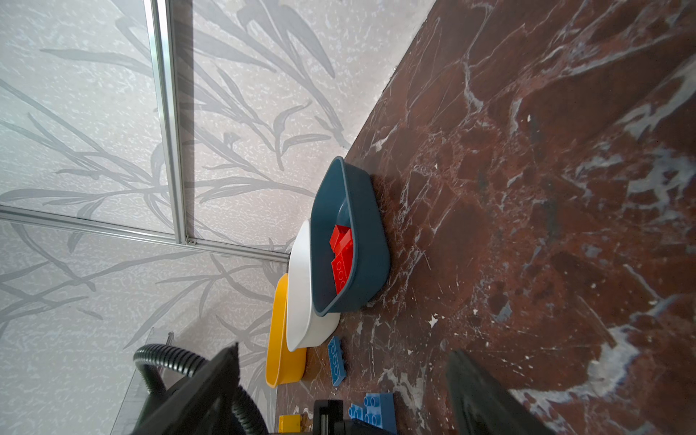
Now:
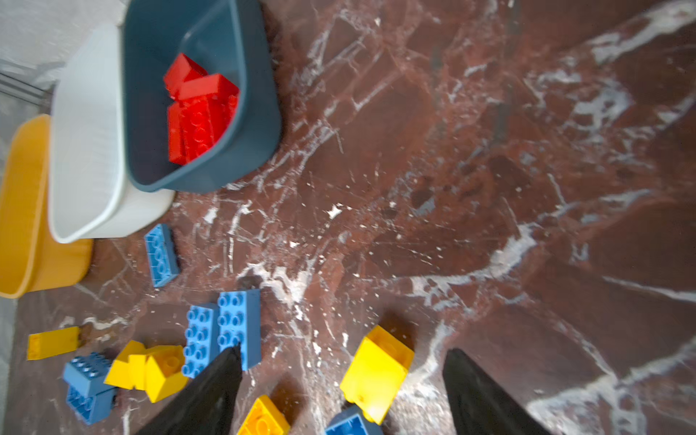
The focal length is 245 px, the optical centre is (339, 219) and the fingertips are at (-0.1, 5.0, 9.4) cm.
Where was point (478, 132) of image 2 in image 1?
[533, 233]
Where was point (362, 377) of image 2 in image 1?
out of view
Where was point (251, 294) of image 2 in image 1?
[383, 397]
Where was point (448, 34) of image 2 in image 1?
[486, 158]
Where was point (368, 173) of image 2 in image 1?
[451, 284]
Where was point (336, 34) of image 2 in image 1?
[413, 183]
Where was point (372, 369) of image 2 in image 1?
out of view
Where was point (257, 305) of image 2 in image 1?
[392, 409]
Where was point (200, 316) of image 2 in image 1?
[355, 413]
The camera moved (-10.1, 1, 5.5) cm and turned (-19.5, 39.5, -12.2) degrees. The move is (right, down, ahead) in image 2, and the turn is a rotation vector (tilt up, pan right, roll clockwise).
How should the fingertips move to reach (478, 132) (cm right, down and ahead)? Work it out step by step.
Match in image 1: (533, 233)
Lens distortion: small
Corrected for the turn = (533, 233) rotated by (19.5, -39.5, 12.2) degrees = (338, 168)
Disparity in x = 338 − 478 = -140 px
Pixels from centre = 338 − 339 = -1 px
Depth = (focal length × move right − pixels from centre × move ahead) ÷ disparity = (245 × (-10.1) − (-1) × 5.5) ÷ (-140) = (-2474.5 − (-5.5)) ÷ (-140) = -2469 ÷ (-140) = 17.6 cm
Right of the camera ≈ 10.0 cm
Down from the camera ≈ -5.8 cm
Offset = (right, down, depth) − fingertips = (10.0, -5.8, 17.6) − (-0.1, 5.0, 9.4) = (10.1, -10.8, 8.2) cm
Between the fingers? no
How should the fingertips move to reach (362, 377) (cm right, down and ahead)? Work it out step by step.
Match in image 1: out of view, so can't triangulate
Depth ≈ 16.0 cm
Right of the camera ≈ 1.5 cm
Down from the camera ≈ 9.6 cm
Offset = (right, down, depth) − fingertips = (1.5, 9.6, 16.0) − (-0.1, 5.0, 9.4) = (1.6, 4.6, 6.6) cm
Between the fingers? no
